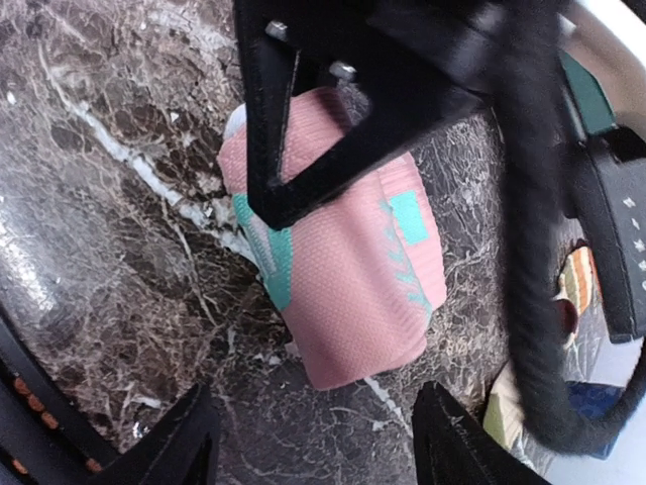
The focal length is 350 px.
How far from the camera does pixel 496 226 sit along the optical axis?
0.781ft

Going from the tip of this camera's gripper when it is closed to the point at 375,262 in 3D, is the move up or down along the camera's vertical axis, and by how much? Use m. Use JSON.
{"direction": "up", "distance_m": 0.046}

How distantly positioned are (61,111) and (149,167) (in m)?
0.04

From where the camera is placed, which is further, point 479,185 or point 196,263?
point 479,185

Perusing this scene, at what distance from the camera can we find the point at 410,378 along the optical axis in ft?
0.61

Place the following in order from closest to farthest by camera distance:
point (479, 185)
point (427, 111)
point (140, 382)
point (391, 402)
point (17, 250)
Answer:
point (427, 111) → point (17, 250) → point (140, 382) → point (391, 402) → point (479, 185)

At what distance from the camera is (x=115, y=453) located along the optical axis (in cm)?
10.6

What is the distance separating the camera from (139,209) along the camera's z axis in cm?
12.0

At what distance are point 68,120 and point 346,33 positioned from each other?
110 mm

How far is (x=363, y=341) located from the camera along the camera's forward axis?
104 mm

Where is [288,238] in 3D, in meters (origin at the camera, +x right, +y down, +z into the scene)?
(-0.008, -0.001, 0.111)

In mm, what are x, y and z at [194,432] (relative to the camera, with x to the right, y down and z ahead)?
(-30, 48, 75)

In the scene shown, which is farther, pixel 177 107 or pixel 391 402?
pixel 391 402

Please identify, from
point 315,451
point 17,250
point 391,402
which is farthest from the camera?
point 391,402

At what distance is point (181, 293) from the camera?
12.7 cm

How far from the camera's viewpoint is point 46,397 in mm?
95

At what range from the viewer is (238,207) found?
12.3cm

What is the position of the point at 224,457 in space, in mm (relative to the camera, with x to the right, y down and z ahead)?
(-39, 95, 130)

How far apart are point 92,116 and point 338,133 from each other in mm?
95

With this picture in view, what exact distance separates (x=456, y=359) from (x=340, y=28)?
21.2 centimetres

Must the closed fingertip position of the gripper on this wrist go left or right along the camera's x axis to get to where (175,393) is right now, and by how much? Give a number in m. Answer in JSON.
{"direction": "left", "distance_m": 0.056}

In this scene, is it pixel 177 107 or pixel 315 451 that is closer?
pixel 177 107

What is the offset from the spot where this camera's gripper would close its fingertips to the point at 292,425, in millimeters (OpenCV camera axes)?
(-10, 34, 54)

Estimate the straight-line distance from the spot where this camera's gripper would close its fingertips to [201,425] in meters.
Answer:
0.03

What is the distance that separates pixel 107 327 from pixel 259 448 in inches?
3.39

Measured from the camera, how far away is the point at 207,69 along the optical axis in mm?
134

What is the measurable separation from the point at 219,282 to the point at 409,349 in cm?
7.7
